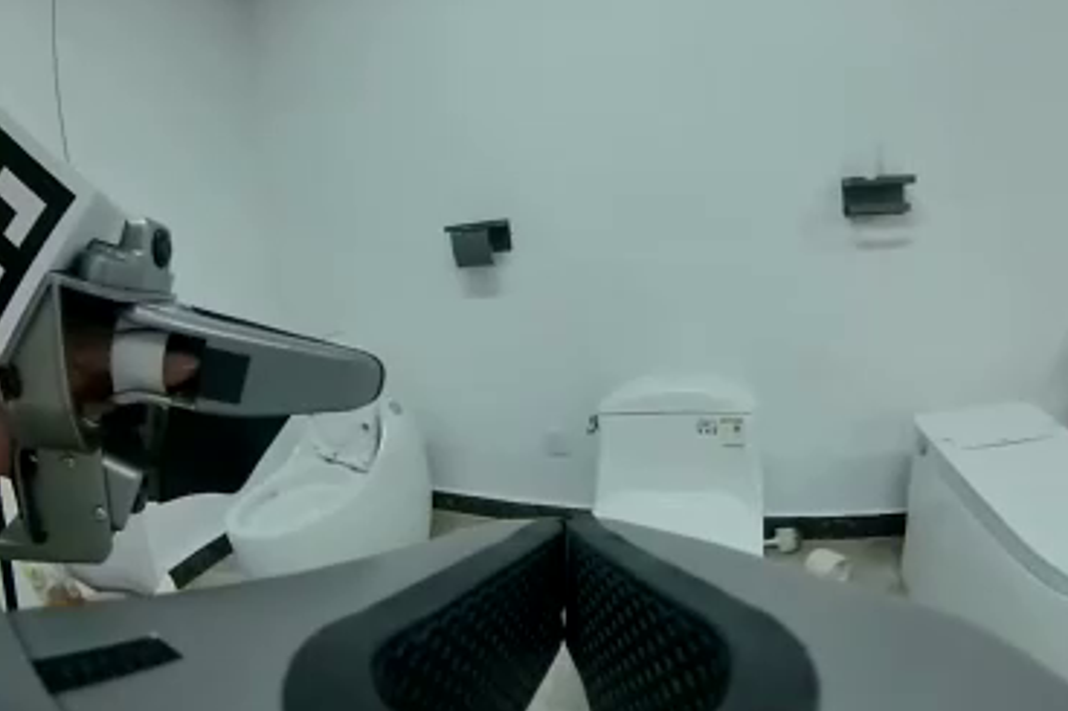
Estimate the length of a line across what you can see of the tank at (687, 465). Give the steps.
True size ≈ 36.9 cm
Endpoints: (599, 465), (758, 465)
Size in pixels = 758 − 599 = 159 px
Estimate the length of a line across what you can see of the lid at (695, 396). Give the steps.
True size ≈ 32.9 cm
Endpoints: (608, 396), (750, 396)
Size in pixels = 750 − 608 = 142 px
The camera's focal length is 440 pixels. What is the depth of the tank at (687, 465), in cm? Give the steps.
Depth = focal length × true size ÷ size in pixels = 440 × 36.9 ÷ 159 = 102.1 cm
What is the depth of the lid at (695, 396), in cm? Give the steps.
Depth = focal length × true size ÷ size in pixels = 440 × 32.9 ÷ 142 = 101.9 cm
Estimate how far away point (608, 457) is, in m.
1.01
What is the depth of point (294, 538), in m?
0.94
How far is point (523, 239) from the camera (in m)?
1.33
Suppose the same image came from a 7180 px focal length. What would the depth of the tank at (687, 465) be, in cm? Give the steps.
Depth = focal length × true size ÷ size in pixels = 7180 × 36.9 ÷ 159 = 1666.3 cm
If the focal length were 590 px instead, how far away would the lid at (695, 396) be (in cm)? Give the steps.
Depth = focal length × true size ÷ size in pixels = 590 × 32.9 ÷ 142 = 136.7 cm
